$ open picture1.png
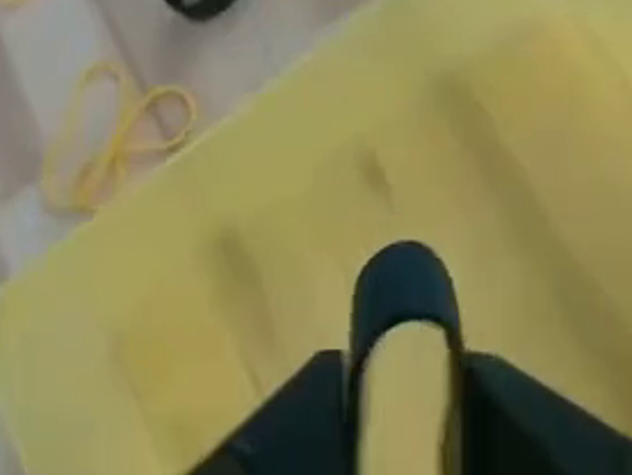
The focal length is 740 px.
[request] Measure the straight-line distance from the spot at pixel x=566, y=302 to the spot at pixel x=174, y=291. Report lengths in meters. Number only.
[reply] 0.159
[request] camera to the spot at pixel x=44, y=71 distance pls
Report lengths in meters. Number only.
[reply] 0.356
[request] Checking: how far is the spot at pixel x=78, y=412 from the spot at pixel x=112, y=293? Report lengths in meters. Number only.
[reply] 0.055
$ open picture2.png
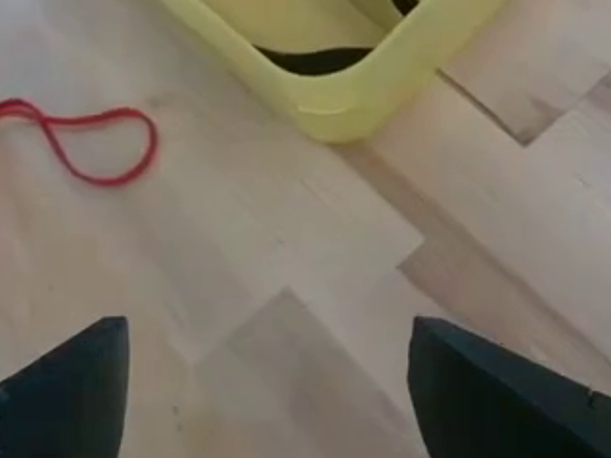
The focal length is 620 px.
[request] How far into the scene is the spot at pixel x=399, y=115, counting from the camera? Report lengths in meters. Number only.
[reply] 0.222
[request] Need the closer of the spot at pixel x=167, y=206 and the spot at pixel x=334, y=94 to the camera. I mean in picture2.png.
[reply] spot at pixel x=334, y=94
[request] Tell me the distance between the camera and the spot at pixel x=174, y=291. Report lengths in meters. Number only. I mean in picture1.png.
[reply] 0.316
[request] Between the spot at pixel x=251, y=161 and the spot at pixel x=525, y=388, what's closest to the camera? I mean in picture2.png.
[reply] spot at pixel x=525, y=388
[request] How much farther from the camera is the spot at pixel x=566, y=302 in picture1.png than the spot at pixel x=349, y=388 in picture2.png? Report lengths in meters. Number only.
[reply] 0.060
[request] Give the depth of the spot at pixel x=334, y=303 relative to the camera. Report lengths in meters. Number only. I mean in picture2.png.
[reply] 0.207
